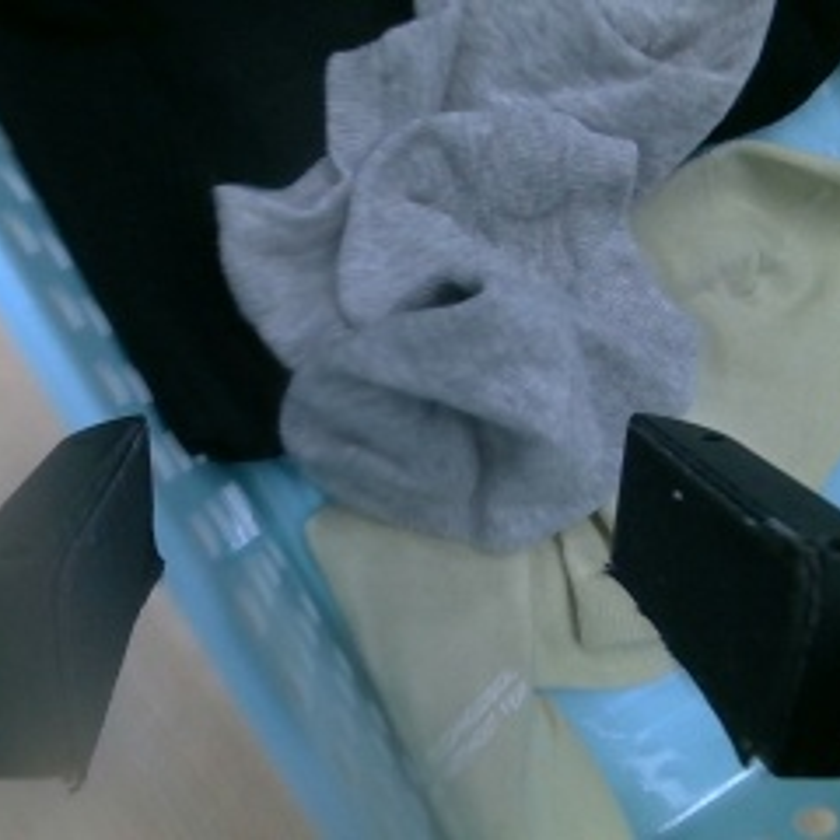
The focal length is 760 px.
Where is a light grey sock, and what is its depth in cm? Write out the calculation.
Location: (491, 127)
Edges: (218, 191), (654, 280)
Size in pixels = sqrt((654 - 218)**2 + (280 - 191)**2) = 445 px
Real size ~ 10.4 cm
Depth = focal length * real size / size in pixels = 760 * 10.4 / 445 = 17.8 cm
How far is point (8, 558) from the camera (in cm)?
6.8
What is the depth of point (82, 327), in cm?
13.2
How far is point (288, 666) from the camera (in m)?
0.133
